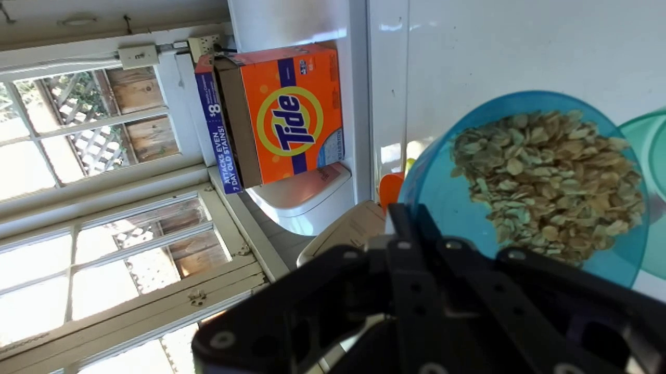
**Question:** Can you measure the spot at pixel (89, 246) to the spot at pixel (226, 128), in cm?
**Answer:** Around 90.8 cm, point to point.

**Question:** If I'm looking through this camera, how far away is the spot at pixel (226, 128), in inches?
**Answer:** About 25.2 in from the camera.

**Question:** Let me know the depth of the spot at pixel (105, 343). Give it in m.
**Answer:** That's 0.886 m.

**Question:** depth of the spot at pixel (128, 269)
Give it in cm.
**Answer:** I'd estimate 117.6 cm.

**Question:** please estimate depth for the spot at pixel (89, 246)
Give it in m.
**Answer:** The spot at pixel (89, 246) sits about 1.242 m away.

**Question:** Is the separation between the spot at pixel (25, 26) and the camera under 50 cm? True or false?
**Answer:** false

